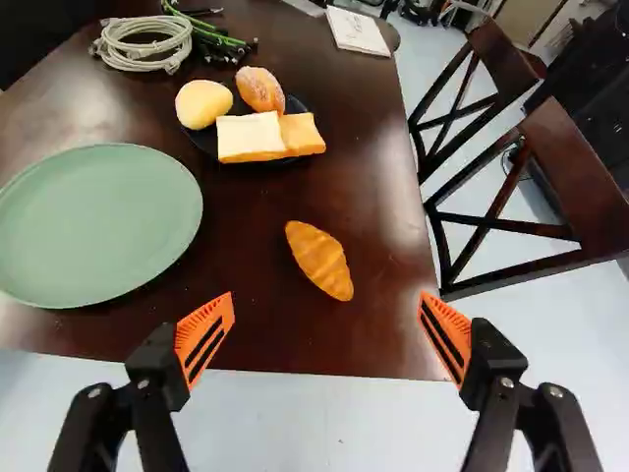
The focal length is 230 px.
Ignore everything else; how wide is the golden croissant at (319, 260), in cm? About 6.6 cm, judging by the image.
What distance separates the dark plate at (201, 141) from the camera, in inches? Maybe 16.1 in.
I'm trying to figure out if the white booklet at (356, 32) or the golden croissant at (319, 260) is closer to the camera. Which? The golden croissant is closer.
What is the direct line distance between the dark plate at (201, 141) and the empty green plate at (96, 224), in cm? I'd say 20.6 cm.
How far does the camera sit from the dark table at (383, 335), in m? Roughly 0.329 m.
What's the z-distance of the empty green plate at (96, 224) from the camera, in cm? Approximately 30.6 cm.
